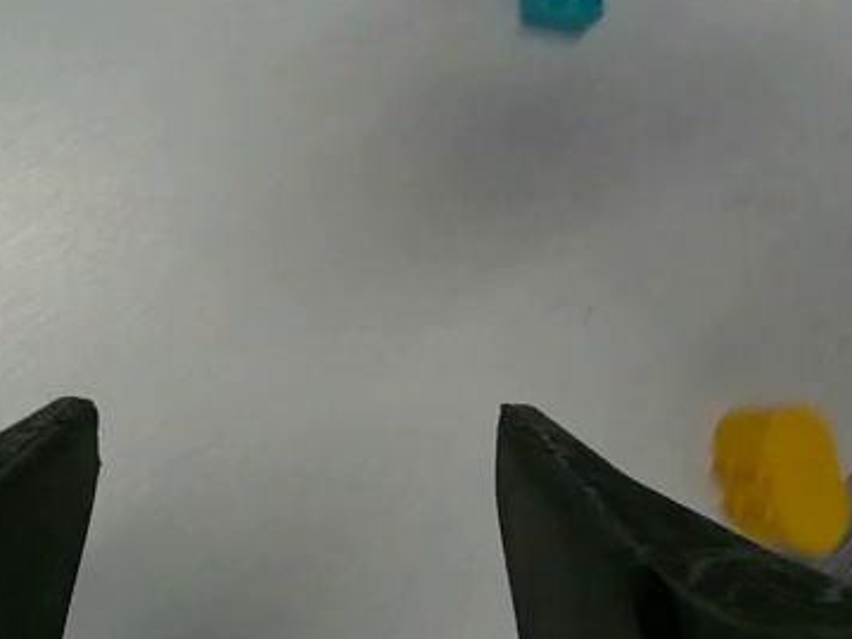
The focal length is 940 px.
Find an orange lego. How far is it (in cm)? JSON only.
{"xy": [779, 473], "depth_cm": 39.1}
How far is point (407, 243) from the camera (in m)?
0.375
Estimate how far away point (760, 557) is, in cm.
8.6
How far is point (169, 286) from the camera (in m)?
0.339
